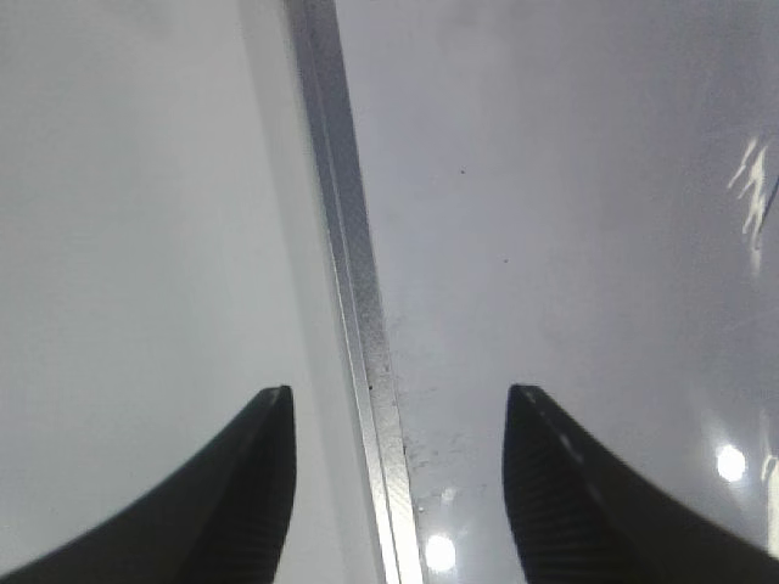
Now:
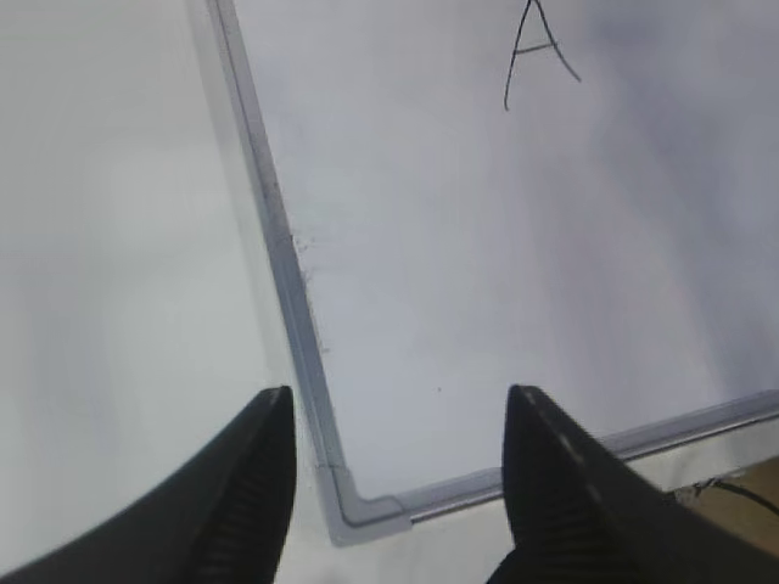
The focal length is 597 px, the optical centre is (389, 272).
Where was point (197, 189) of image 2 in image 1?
[258, 372]
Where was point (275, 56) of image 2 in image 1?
[396, 139]
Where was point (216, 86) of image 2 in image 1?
[291, 193]
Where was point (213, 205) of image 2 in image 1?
hidden
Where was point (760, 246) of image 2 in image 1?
out of view
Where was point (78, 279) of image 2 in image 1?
[75, 514]
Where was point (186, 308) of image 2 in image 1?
hidden
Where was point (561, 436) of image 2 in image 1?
on the gripper
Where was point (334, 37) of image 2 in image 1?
[499, 104]
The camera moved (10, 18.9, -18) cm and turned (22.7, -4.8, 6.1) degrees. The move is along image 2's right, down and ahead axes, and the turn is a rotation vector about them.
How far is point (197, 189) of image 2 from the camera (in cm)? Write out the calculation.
Match in image 1: (258, 372)
Lens distortion: small
With the camera's turn undone = (258, 372) rotated by (-22.7, 4.8, -6.1) degrees = (320, 658)
Shift in y = 658 − 189 = 469 px
Pixels from centre = 658 − 272 = 386 px
Depth = (focal length × move down − pixels from centre × move ahead) / shift = (597 × 18.9 − 386 × (-18)) / 469 = (11283.3 − (-6948)) / 469 = 18231.3 / 469 = 38.9 cm
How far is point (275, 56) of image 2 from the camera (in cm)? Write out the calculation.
Match in image 1: (396, 139)
Lens distortion: small
With the camera's turn undone = (396, 139) rotated by (-22.7, 4.8, -6.1) degrees = (445, 376)
Shift in y = 376 − 56 = 320 px
Pixels from centre = 376 − 272 = 104 px
Depth = (focal length × move down − pixels from centre × move ahead) / shift = (597 × 18.9 − 104 × (-18)) / 320 = (11283.3 − (-1872)) / 320 = 13155.3 / 320 = 41.1 cm
